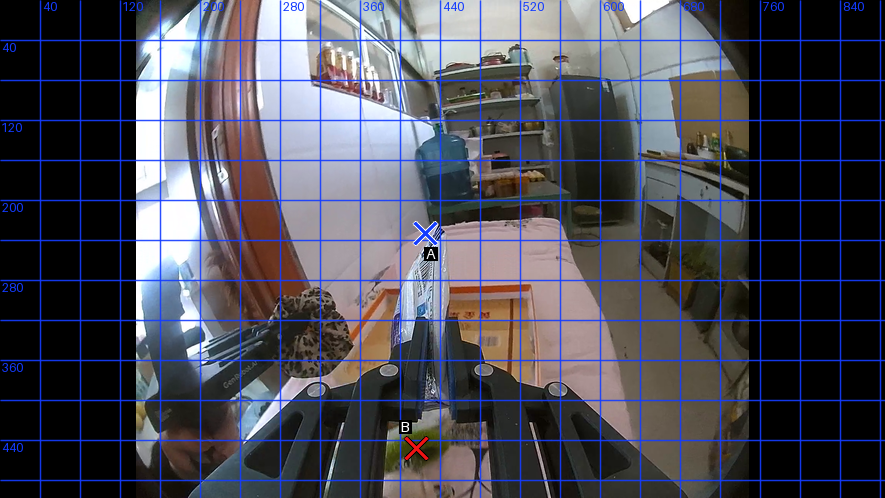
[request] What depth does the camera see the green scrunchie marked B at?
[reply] It's about 171 mm away.
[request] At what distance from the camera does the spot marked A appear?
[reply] Estimated at 870 mm.
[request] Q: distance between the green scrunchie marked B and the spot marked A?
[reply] Just about 754 mm.
